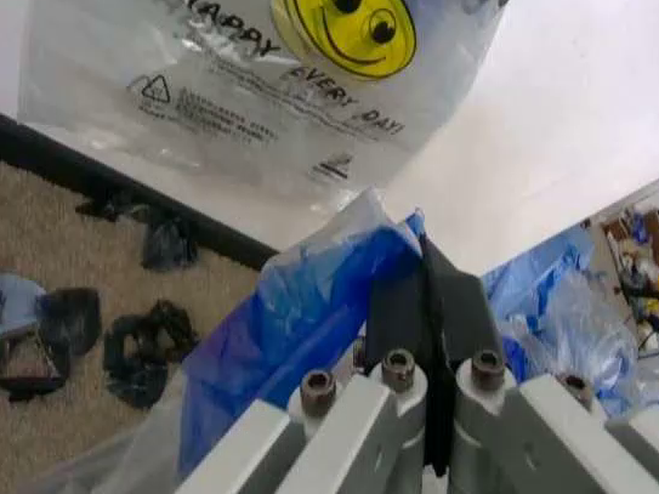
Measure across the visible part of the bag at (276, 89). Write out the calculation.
Physical size ≈ 34.9 cm
Edge pixels: (22, 89), (467, 89)
Size in the image = 467 - 22 = 445 px
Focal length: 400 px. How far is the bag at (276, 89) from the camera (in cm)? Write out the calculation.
Depth = focal length * physical size / size in the image = 400 * 34.9 / 445 = 31.4 cm
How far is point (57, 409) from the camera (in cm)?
38.6
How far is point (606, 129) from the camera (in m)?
0.475
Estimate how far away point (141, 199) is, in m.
0.464
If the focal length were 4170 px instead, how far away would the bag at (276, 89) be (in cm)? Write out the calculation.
Depth = focal length * physical size / size in the image = 4170 * 34.9 / 445 = 327.0 cm
